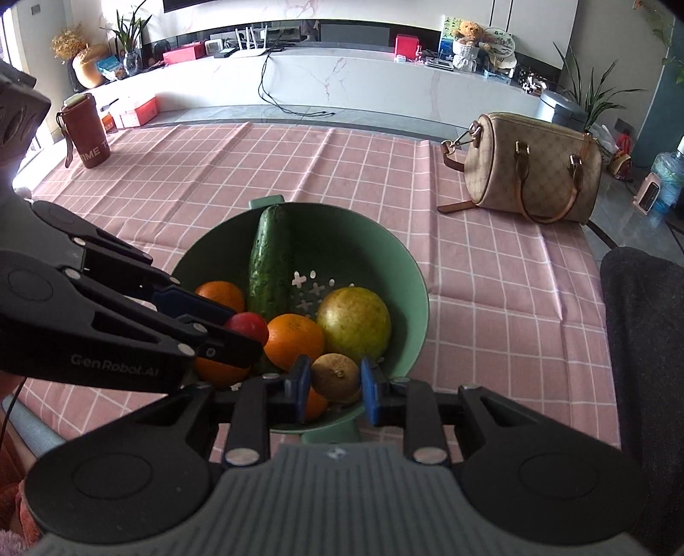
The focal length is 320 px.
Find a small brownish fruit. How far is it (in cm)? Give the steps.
Location: (336, 377)
Edges: (335, 353), (335, 403)
Span in pixels = 403 − 353 = 50 px
Real span ≈ 2.3 cm
Distance from the camera = focal length × real span / span in pixels = 320 × 2.3 / 50 = 14.7 cm
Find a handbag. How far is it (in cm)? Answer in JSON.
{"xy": [530, 167], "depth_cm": 33.8}
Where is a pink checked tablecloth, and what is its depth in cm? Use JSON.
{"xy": [214, 171], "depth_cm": 44.8}
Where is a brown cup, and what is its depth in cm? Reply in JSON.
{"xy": [86, 133], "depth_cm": 43.5}
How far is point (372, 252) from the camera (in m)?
0.271
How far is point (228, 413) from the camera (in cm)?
8.5
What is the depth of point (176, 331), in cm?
11.1
